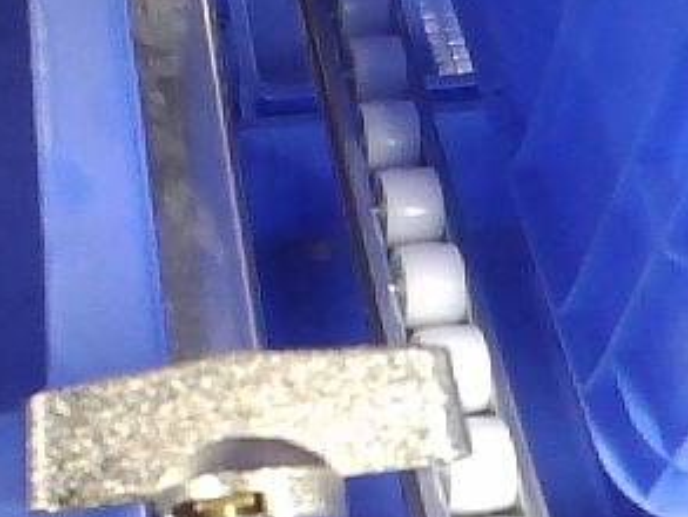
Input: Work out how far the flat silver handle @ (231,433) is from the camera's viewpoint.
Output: ~0.114 m.
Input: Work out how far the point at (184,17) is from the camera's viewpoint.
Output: ~0.418 m.
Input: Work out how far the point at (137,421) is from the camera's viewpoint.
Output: ~0.114 m.
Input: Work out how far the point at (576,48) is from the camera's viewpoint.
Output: ~0.377 m.
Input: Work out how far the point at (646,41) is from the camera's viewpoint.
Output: ~0.317 m.
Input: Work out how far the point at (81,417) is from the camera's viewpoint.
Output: ~0.115 m.
